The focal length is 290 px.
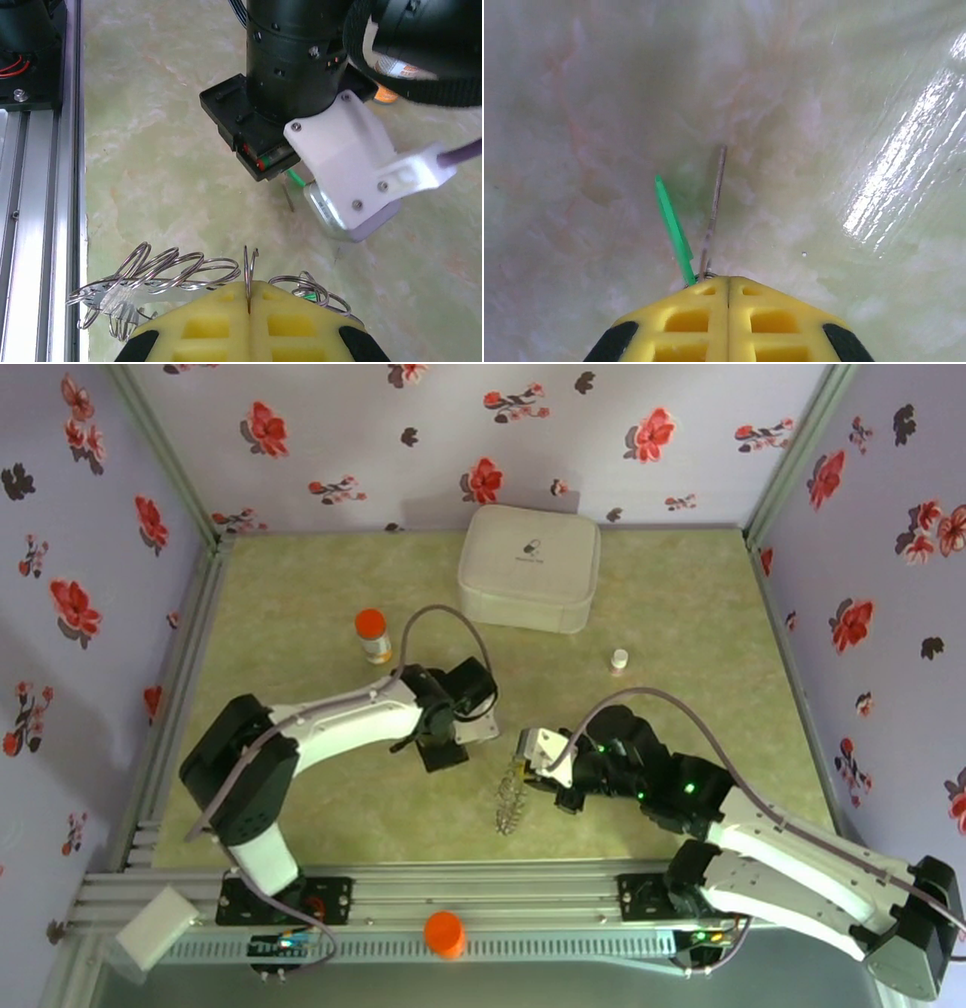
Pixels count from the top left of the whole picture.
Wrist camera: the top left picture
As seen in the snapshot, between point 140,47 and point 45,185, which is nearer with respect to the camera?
point 45,185

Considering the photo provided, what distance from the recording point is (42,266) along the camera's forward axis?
0.782 feet

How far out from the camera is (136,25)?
0.41m

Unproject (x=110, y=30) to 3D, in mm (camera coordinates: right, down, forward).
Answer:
(-181, -206, 398)

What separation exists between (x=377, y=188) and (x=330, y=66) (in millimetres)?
70

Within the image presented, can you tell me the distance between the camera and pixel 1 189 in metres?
0.26

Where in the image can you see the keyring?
(173, 272)

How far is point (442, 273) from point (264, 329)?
0.31 metres

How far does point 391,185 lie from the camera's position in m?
0.16

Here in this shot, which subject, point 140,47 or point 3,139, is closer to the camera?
point 3,139

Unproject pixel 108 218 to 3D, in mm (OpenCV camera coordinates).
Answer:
(-123, 33, 265)

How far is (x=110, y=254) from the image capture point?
25.0 cm

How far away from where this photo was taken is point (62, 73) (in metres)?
0.34

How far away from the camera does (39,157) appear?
11.28 inches

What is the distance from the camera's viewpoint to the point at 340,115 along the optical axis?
0.17 meters

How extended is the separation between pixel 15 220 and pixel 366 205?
28.3 cm

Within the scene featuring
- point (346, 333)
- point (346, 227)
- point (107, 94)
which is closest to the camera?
point (346, 333)

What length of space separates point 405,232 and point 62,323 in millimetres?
328
